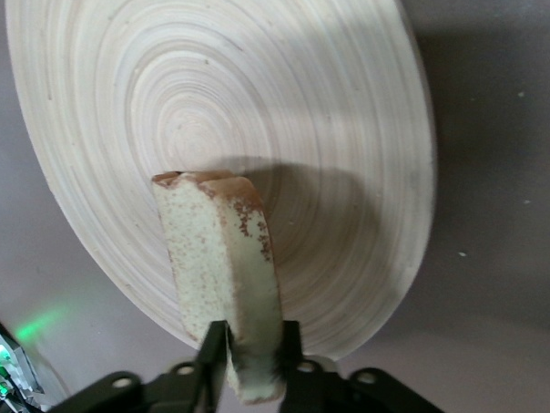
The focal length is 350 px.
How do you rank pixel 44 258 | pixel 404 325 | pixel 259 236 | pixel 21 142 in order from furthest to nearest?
pixel 44 258 > pixel 21 142 > pixel 404 325 > pixel 259 236

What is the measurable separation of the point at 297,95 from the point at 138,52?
11.5cm

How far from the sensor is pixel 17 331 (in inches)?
28.69

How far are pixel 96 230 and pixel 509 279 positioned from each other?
29.6cm

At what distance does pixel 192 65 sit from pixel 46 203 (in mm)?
312

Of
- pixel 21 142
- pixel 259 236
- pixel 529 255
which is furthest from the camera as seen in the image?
pixel 21 142

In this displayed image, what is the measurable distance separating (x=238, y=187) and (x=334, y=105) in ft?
0.19

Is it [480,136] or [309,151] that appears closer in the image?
[480,136]

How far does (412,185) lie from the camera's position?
0.453 ft

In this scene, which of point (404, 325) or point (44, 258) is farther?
point (44, 258)

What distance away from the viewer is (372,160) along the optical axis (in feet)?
0.49

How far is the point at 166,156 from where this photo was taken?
0.818ft

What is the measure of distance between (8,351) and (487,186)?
38.21 inches

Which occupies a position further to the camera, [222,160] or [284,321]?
[222,160]

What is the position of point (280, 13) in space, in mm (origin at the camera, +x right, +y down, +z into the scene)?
(3, -84, 153)

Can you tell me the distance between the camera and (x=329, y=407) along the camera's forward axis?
10.4 centimetres

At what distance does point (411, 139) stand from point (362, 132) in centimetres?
2.4

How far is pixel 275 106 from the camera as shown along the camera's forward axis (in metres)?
0.18

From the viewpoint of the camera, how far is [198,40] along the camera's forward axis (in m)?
0.19

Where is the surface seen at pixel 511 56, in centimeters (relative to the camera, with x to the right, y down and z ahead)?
(9.3, -5.9, 13.8)

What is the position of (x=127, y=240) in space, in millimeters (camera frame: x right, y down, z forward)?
(-123, 28, 293)

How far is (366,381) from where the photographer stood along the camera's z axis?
10.6 cm

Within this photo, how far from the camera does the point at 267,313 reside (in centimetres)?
14.3
